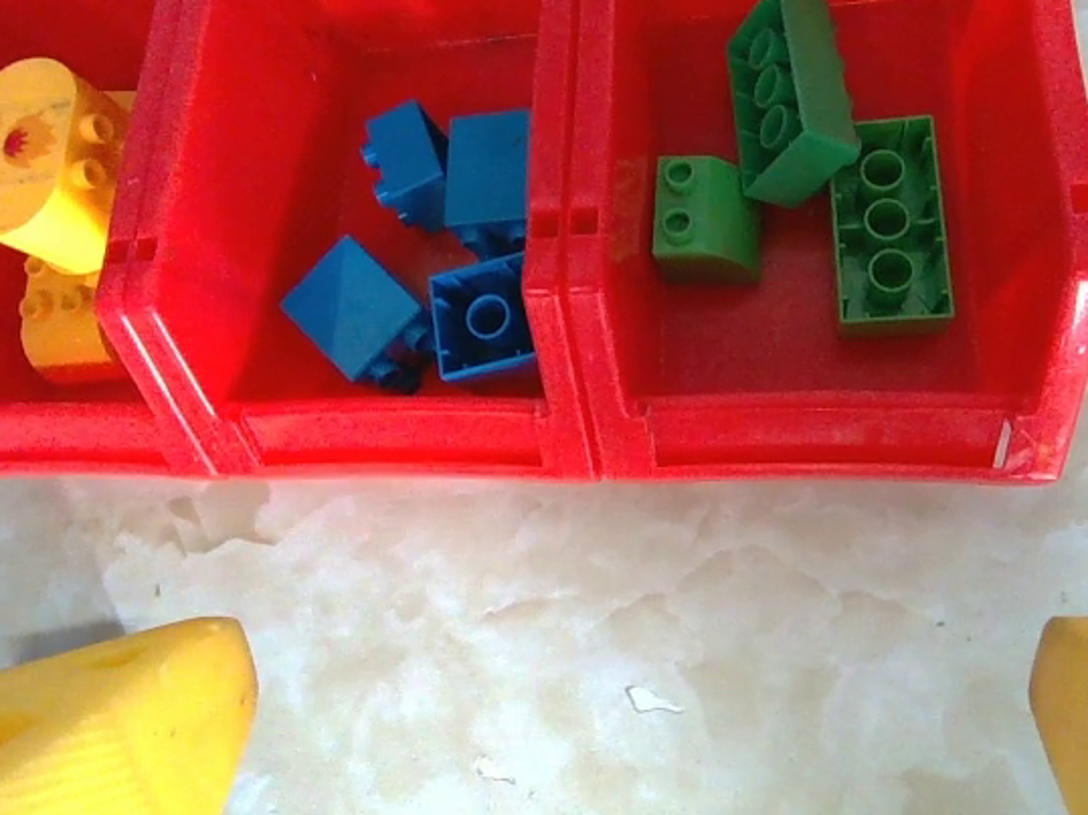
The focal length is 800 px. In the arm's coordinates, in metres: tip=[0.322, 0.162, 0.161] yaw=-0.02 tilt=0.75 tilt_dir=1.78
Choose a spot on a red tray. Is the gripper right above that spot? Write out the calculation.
Red tray: pixel (822, 437)
Where the gripper would land: (747, 612)
Error right in the image ≈ 0.024 m
Error up in the image ≈ 0.045 m
Image right, in the arm's axes = (cos(yaw), sin(yaw)) = (cos(-0.02), sin(-0.02)) = (1.000, -0.020)
Image up, in the arm's axes = (-sin(yaw), cos(yaw)) = (0.020, 1.000)
Move = error right · image right + error up · image up = 0.024 · (1.000, -0.020) + 0.045 · (0.020, 1.000) = (0.025, 0.045) m
New position = tip + move = (0.322, 0.162) + (0.025, 0.045) = (0.347, 0.207) m
Length of the move = √(0.025² + 0.045²) = 0.051 m
Lined up (within 0.02 m)? 0.051 ≥ 0.02, so no
